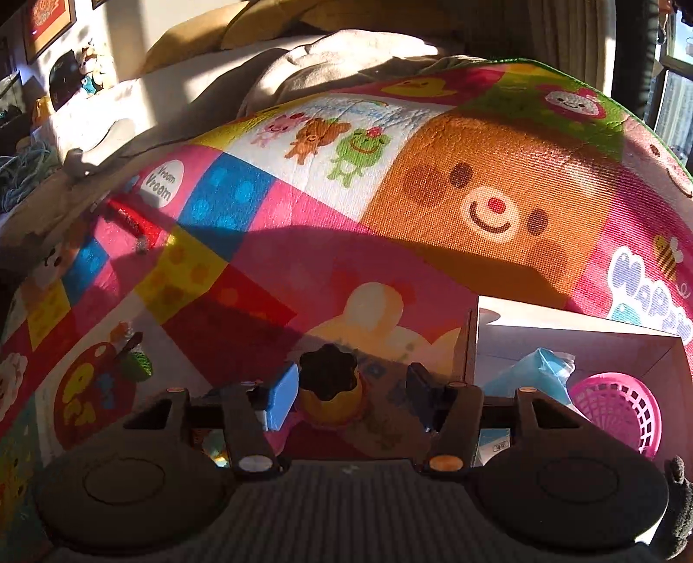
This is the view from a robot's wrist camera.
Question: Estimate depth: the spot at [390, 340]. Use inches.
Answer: That's 10.2in.

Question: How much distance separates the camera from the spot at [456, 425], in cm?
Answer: It's 7.3cm away.

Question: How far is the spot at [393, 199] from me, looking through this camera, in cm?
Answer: 27.2cm from the camera.

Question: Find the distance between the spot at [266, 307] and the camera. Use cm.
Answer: It's roughly 28.8cm from the lens.

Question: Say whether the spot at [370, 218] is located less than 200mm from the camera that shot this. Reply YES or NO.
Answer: NO

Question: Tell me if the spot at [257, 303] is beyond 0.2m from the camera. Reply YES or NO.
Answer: YES

